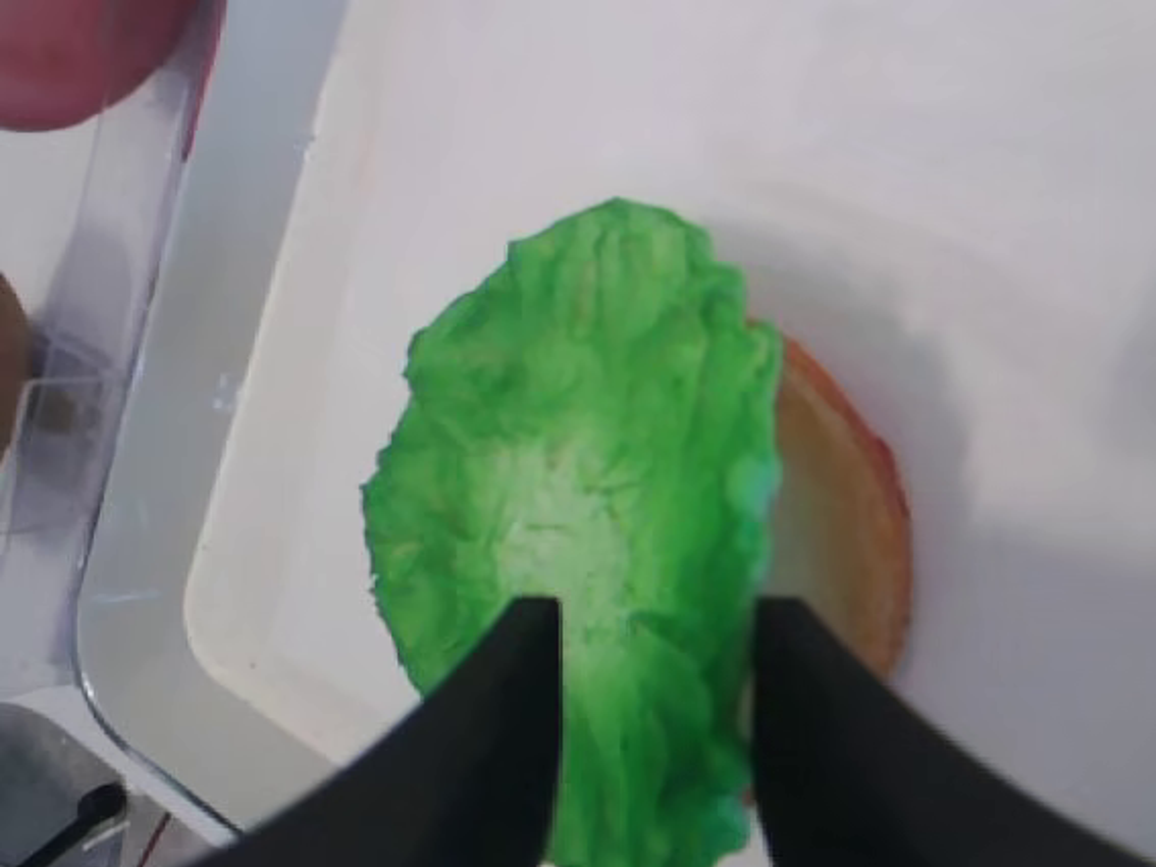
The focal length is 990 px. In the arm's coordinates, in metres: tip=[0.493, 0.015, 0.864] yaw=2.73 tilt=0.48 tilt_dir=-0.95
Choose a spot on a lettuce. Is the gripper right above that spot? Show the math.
Lettuce: pixel (582, 453)
Where the gripper would land: (657, 660)
Offset right in the image ≈ -0.016 m
Offset up in the image ≈ 0.024 m
Image right, in the arm's axes = (cos(yaw), sin(yaw)) = (cos(2.73), sin(2.73)) = (-0.916, 0.400)
Image up, in the arm's axes = (-sin(yaw), cos(yaw)) = (-0.400, -0.916)
Move = offset right * image right + offset up * image up = -0.016 * (-0.916, 0.400) + 0.024 * (-0.400, -0.916) = (0.005, -0.028) m
Goal = tip + move = (0.493, 0.015) + (0.005, -0.028) = (0.498, -0.013) m
Distance to move = sqrt(0.005^2 + (-0.028)^2) = 0.028 m
Lined up (within 0.02 m)? 0.028 >= 0.02, so no
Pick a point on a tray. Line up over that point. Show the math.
Tray: pixel (1022, 213)
Where the gripper would land: (657, 660)
Offset right in the image ≈ 0.034 m
Offset up in the image ≈ 0.060 m
Image right, in the arm's axes = (cos(yaw), sin(yaw)) = (cos(2.73), sin(2.73)) = (-0.916, 0.400)
Image up, in the arm's axes = (-sin(yaw), cos(yaw)) = (-0.400, -0.916)
Move = offset right * image right + offset up * image up = 0.034 * (-0.916, 0.400) + 0.060 * (-0.400, -0.916) = (-0.055, -0.041) m
Goal = tip + move = (0.493, 0.015) + (-0.055, -0.041) = (0.438, -0.026) m
Distance to move = sqrt((-0.055)^2 + (-0.041)^2) = 0.069 m
Lined up before the move (within 0.02 m)? 0.069 >= 0.02, so no
